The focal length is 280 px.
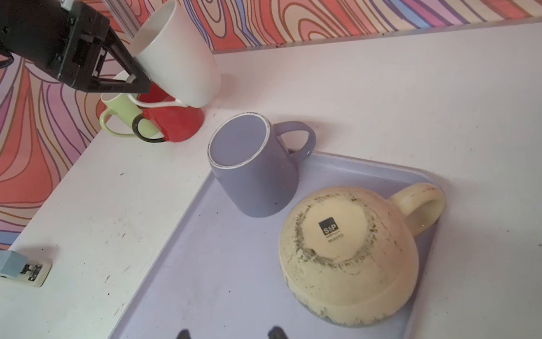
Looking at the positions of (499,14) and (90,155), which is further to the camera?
(90,155)

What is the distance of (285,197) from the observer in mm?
324

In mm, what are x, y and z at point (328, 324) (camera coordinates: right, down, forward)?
(49, 129, 250)

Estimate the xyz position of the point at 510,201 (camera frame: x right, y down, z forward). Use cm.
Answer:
(19.9, 2.7, 27.2)

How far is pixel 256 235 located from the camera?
323 mm

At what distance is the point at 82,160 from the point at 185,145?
0.30 m

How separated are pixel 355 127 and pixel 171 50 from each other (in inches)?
9.36

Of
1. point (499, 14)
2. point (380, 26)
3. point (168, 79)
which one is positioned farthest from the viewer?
point (380, 26)

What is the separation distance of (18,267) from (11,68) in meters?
0.40

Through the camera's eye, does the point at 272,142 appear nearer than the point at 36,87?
Yes

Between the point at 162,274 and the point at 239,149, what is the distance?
7.28 inches

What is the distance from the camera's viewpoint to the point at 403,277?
0.648 feet

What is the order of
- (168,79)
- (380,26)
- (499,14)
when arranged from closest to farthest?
(168,79)
(499,14)
(380,26)

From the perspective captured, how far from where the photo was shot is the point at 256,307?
0.906 ft

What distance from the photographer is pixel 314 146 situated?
342mm

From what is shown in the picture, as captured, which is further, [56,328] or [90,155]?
[90,155]

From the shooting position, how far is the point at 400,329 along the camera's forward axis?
235 mm

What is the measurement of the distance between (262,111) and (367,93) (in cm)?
15.1

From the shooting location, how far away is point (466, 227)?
0.27 m

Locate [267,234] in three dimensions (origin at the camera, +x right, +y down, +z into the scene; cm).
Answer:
(-0.7, 7.2, 32.0)

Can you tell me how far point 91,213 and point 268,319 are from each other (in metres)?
0.38

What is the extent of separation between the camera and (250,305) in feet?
0.92

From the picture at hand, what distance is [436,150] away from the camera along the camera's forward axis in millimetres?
321
